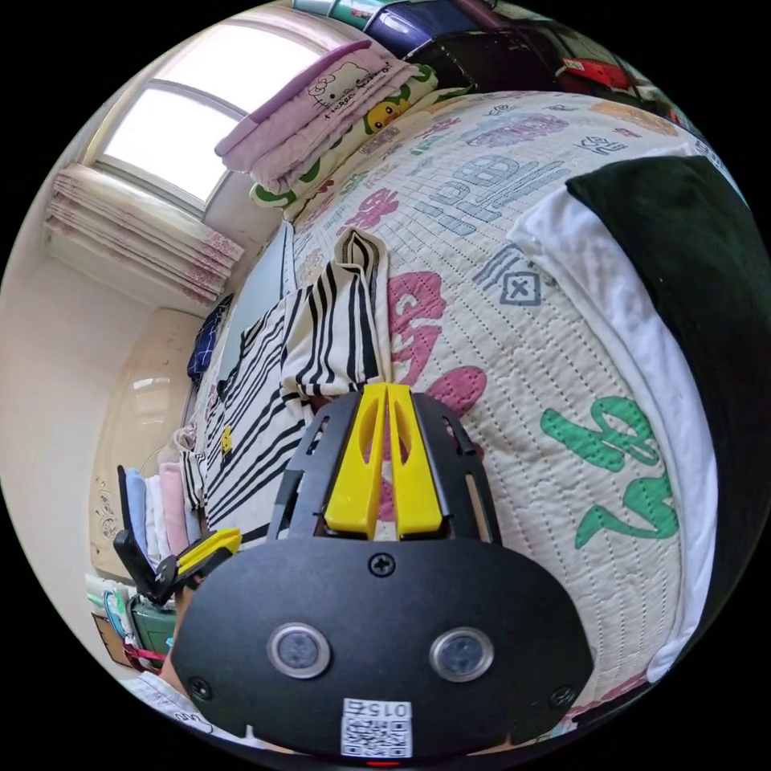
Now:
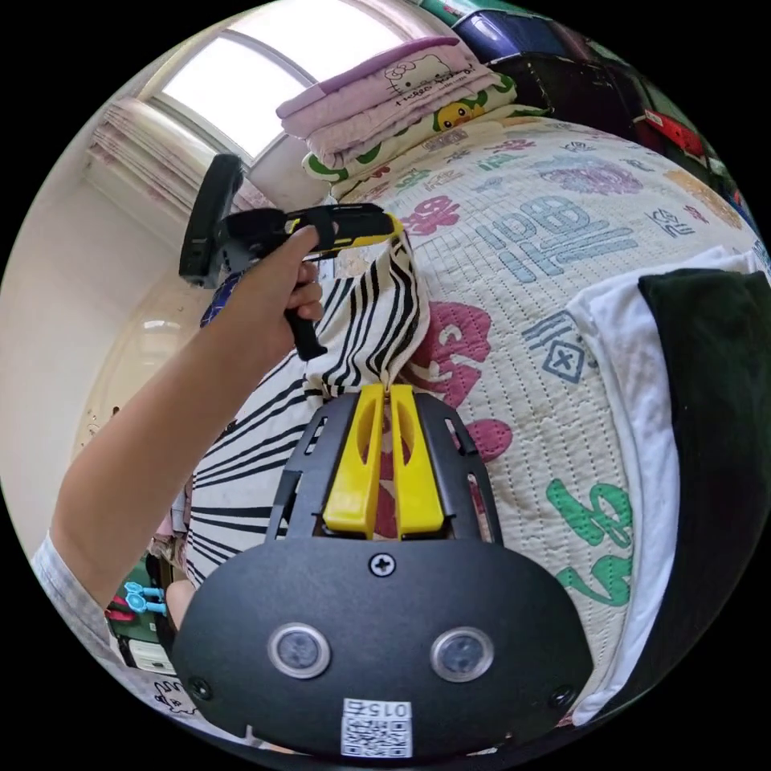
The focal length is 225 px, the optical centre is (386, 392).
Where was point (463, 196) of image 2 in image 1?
[400, 183]
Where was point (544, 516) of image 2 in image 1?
[548, 454]
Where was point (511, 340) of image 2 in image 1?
[464, 288]
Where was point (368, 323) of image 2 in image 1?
[330, 320]
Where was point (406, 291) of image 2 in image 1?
[358, 280]
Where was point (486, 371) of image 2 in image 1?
[446, 324]
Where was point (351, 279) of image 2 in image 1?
[311, 286]
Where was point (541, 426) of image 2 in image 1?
[514, 359]
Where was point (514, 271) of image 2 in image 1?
[454, 229]
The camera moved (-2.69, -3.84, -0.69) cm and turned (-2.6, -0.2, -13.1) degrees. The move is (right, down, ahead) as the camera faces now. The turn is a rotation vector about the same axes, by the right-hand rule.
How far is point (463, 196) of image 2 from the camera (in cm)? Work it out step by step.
Match in image 1: (400, 183)
Lens distortion: too large to triangulate
Depth by eye: about 34.7 cm
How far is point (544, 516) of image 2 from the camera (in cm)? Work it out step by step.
Match in image 1: (548, 454)
Lens distortion: too large to triangulate
Depth by eye: about 13.7 cm
